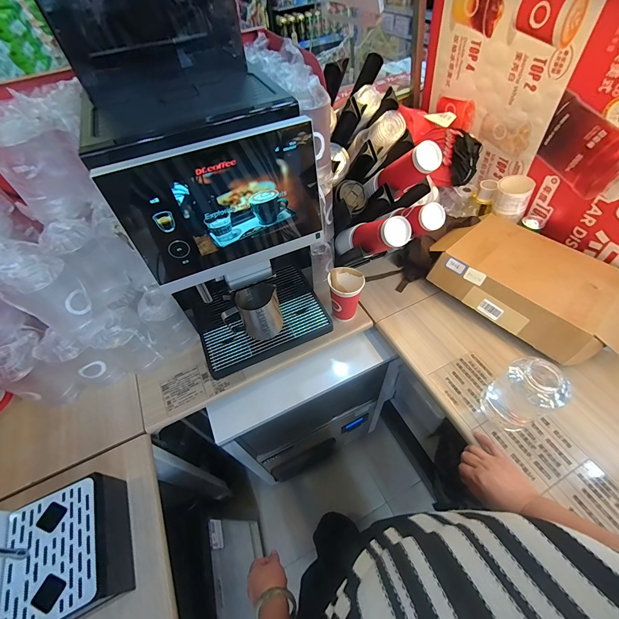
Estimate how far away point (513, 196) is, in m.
0.803
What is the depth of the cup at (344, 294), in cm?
75.9
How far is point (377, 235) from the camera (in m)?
0.701
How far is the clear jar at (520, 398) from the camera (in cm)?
57.8
